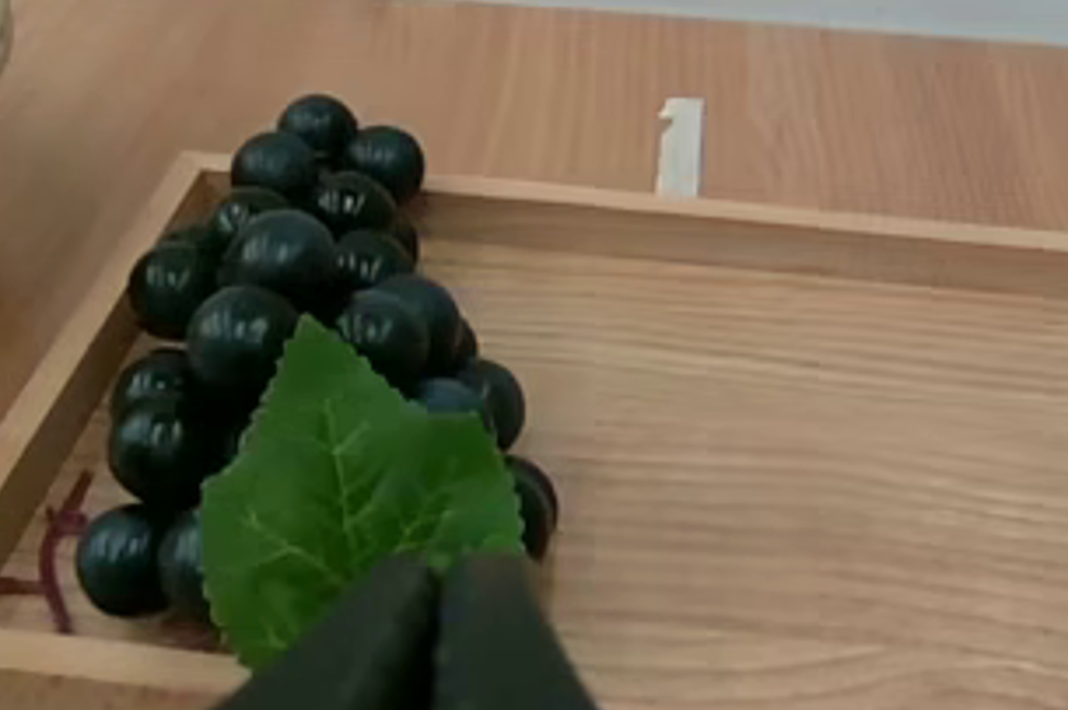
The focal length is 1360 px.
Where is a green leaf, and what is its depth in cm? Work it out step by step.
Pixel: (341, 477)
Edge pixels: (200, 530), (448, 416)
Apparent span = √((448 - 200)² + (530 - 416)²) = 273 px
Physical span ≈ 4.4 cm
Distance from the camera = focal length × physical span / apparent span = 1360 × 4.4 / 273 = 21.9 cm
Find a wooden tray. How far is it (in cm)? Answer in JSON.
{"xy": [940, 571], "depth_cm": 27.2}
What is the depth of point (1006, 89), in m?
0.451
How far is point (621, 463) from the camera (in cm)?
29.2
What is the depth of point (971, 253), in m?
0.340
